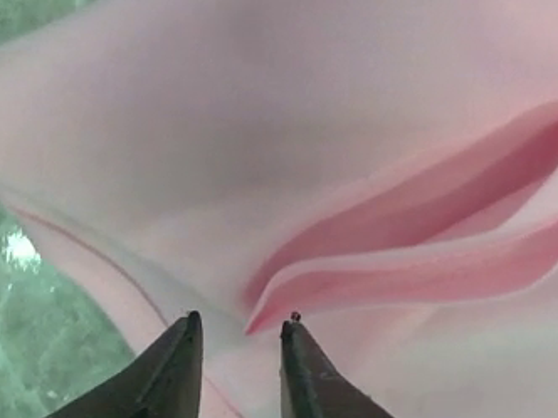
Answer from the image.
Which lies at the greater depth: the spot at column 510, row 408 or the spot at column 345, row 187?
(A) the spot at column 345, row 187
(B) the spot at column 510, row 408

(B) the spot at column 510, row 408

Which lies at the greater depth: the spot at column 528, row 324 or the spot at column 421, row 61?
(A) the spot at column 421, row 61
(B) the spot at column 528, row 324

(B) the spot at column 528, row 324

Which lies at the greater depth: the spot at column 382, row 412 or the spot at column 293, row 188?
(A) the spot at column 293, row 188
(B) the spot at column 382, row 412

(A) the spot at column 293, row 188

Work out how far the spot at column 528, row 324 is from the spot at column 293, row 188.
(A) 19 cm
(B) 5 cm
(C) 39 cm
(D) 9 cm

(D) 9 cm

Tell me the distance from the viewpoint to the spot at column 31, row 348.
(A) 14 cm
(B) 31 cm
(C) 20 cm

(C) 20 cm

How long would a straight line from the spot at column 382, row 412 to the spot at column 345, row 187 be?
(A) 52 cm
(B) 19 cm
(C) 11 cm
(D) 31 cm

(C) 11 cm

